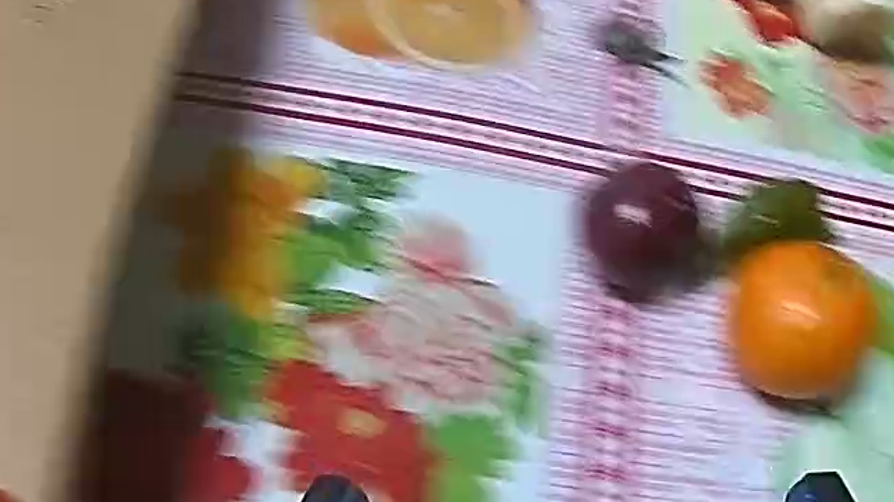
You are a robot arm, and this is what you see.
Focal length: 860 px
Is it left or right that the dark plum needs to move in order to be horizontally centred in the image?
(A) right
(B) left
B
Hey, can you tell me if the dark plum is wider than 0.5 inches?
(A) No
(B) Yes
B
